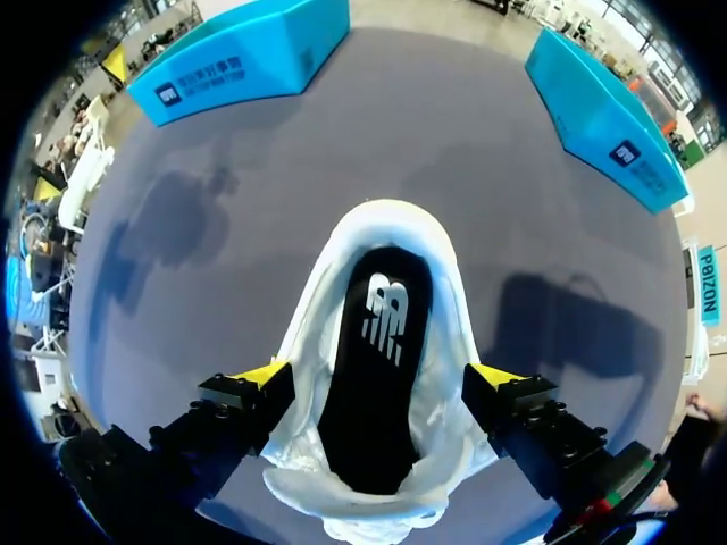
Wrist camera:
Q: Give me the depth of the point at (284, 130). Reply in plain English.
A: The point at (284, 130) appears at a camera distance of 23.7 centimeters.
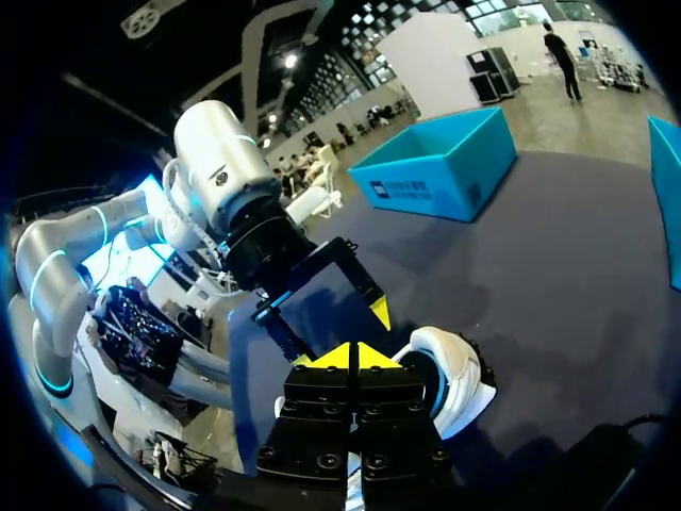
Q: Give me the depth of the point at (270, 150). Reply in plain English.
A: The point at (270, 150) appears at a camera distance of 593.0 centimeters.
